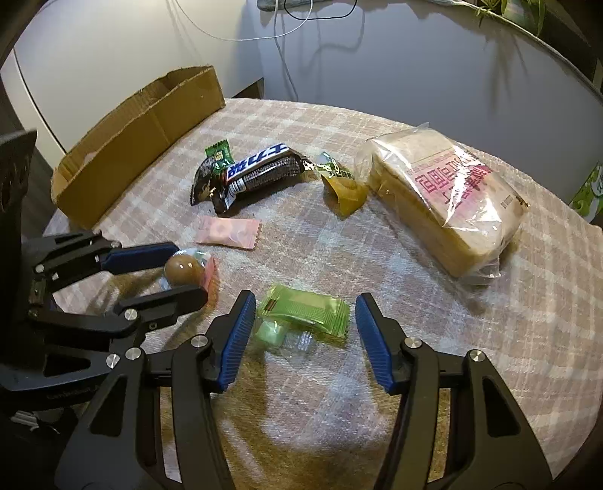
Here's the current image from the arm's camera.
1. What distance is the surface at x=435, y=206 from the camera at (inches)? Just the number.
4.4
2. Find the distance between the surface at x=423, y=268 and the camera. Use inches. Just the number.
5.1
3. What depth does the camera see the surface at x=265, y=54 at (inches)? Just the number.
22.4
